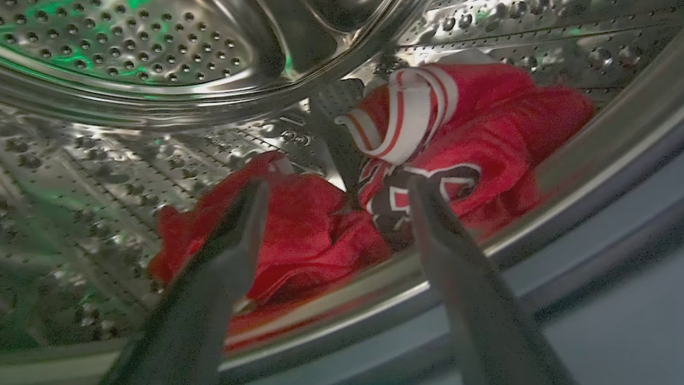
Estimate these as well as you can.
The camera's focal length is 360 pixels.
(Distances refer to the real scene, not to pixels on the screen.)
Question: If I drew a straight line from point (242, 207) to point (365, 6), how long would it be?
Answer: Looks like 34.7 centimeters.

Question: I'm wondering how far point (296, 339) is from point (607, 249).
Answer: It comes to 13.6 centimeters.

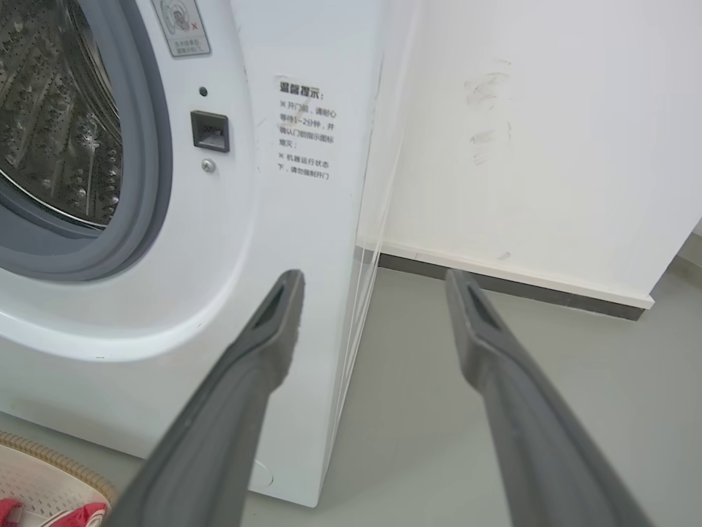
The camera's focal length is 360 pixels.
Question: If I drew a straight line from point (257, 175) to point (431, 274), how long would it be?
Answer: Looks like 78.5 centimeters.

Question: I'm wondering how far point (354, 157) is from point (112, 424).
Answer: It comes to 46.2 centimeters.

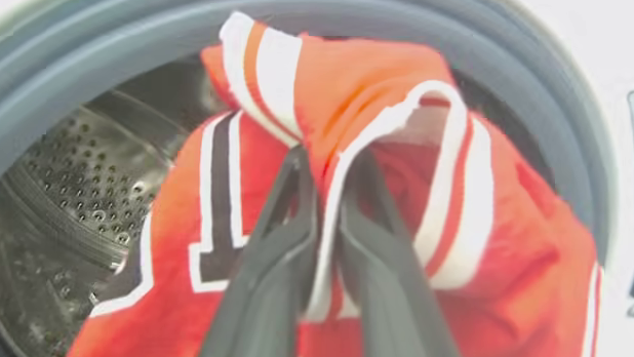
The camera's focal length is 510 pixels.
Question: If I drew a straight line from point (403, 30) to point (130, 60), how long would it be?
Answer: Looks like 9.7 centimeters.

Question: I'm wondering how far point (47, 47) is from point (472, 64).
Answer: It comes to 15.4 centimeters.

